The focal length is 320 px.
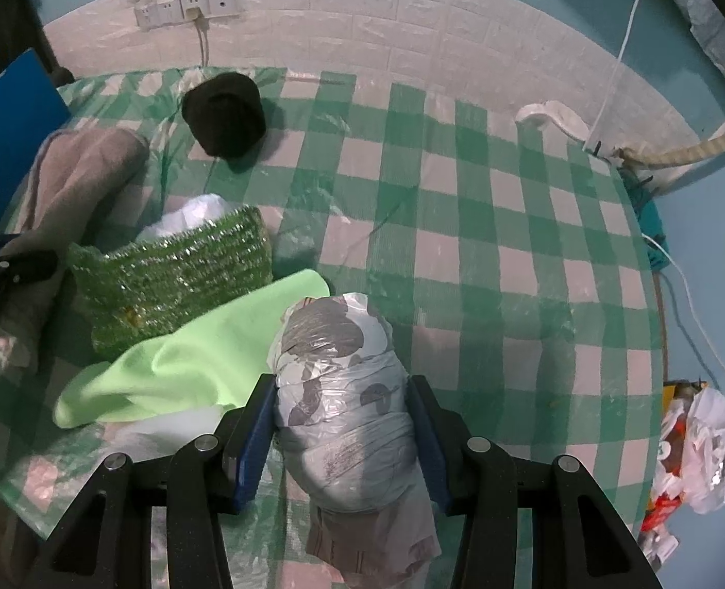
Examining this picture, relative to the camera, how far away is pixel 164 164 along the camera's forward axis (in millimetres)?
194

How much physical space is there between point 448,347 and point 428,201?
0.330 feet

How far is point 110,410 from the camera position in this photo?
123 mm

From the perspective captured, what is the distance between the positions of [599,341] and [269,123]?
0.297 metres

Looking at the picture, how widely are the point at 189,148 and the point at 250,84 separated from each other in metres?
0.070

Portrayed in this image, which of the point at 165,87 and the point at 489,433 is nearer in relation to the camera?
the point at 489,433

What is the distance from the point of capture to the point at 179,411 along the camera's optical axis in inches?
5.17

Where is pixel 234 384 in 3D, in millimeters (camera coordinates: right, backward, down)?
(-60, -136, 42)

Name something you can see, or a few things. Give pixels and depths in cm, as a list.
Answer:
- black knitted ball (225,119): 16.7 cm
- sparkly green knitted pouch (175,279): 12.6 cm
- lime-green cloth (191,362): 13.6 cm

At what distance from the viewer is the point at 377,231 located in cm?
20.1

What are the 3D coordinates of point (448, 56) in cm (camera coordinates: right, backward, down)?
(21.0, -57.2, -55.4)

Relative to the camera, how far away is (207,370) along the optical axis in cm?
13.7

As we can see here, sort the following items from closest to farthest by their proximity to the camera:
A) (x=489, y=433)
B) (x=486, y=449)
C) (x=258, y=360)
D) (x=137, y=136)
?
(x=486, y=449) → (x=258, y=360) → (x=489, y=433) → (x=137, y=136)

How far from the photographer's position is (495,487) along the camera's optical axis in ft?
0.192

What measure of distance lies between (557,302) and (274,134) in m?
0.241

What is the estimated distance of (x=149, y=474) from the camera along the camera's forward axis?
60 mm

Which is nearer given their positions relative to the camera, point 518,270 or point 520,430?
point 520,430

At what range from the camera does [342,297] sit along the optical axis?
0.111 m
